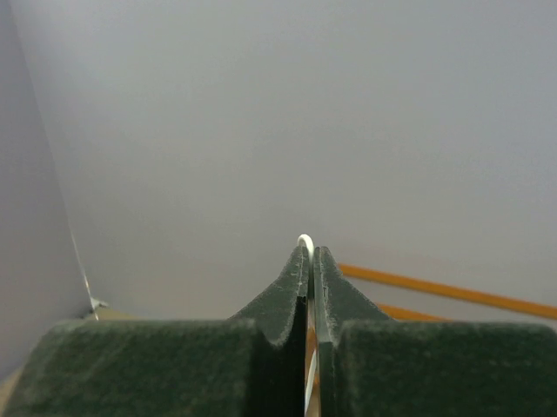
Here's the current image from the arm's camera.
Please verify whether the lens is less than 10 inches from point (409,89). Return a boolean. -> false
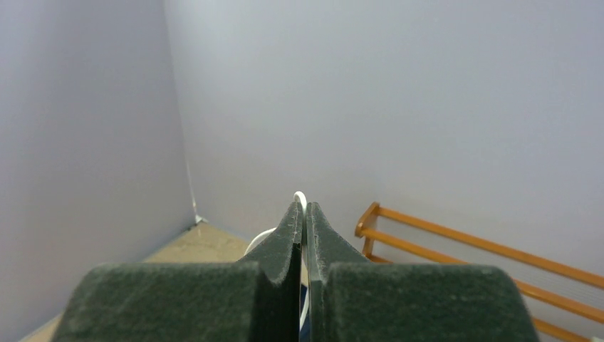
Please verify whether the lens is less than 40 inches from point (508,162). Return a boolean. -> true
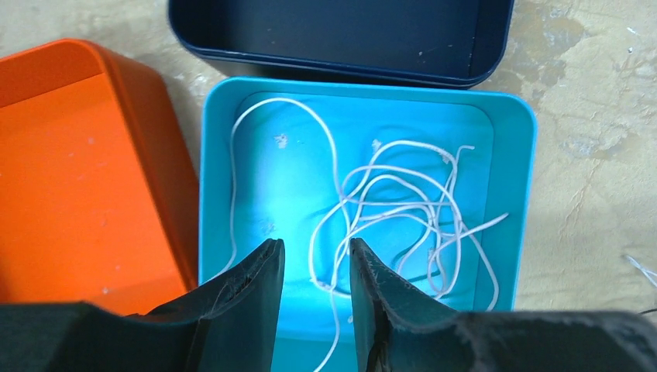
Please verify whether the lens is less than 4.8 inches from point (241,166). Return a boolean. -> false
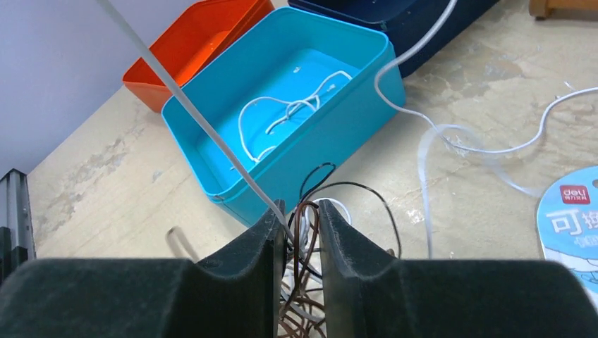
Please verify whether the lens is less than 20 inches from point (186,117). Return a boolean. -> true
